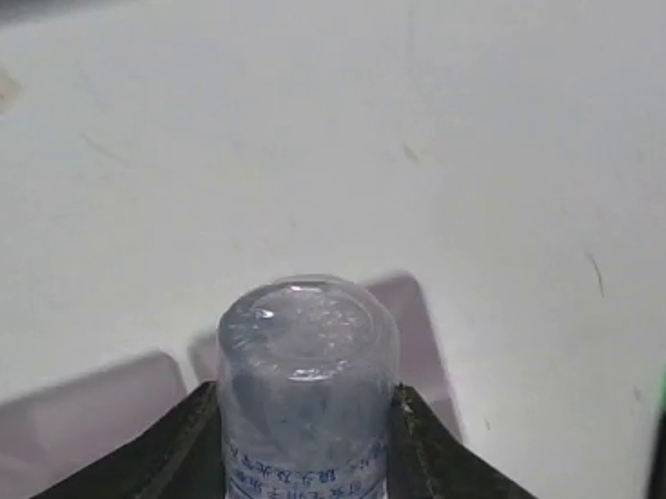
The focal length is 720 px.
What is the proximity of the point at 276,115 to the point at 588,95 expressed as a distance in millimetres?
209

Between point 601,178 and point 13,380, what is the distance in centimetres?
37.5

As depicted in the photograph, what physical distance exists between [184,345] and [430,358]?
0.170 metres

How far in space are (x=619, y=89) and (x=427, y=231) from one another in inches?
6.84

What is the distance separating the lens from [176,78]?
0.476 meters

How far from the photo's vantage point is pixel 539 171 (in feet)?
1.509

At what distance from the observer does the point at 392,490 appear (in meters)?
0.119

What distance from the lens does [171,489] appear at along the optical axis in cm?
9.2

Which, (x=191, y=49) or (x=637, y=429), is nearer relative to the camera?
(x=637, y=429)

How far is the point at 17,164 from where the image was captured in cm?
44.5

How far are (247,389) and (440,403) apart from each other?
162 mm

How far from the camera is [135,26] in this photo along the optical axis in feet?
1.614

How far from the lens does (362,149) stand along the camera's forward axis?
1.510 feet

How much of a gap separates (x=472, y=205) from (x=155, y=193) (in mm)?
196

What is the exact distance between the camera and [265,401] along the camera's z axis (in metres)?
0.128

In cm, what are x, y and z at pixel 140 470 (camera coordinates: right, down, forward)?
(-2.6, 3.0, 9.3)

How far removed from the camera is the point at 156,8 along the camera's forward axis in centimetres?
49.9

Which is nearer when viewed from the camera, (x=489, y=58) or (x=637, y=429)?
(x=637, y=429)

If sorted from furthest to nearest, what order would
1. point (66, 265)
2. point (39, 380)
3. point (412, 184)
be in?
point (412, 184)
point (66, 265)
point (39, 380)

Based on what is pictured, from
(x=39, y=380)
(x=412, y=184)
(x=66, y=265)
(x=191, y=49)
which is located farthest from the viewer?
(x=191, y=49)

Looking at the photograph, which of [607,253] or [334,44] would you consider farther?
[334,44]

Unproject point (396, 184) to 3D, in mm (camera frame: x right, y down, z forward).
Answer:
(40, -40, 451)

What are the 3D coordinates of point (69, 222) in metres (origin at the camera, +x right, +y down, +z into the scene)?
(-0.158, -0.016, 0.431)
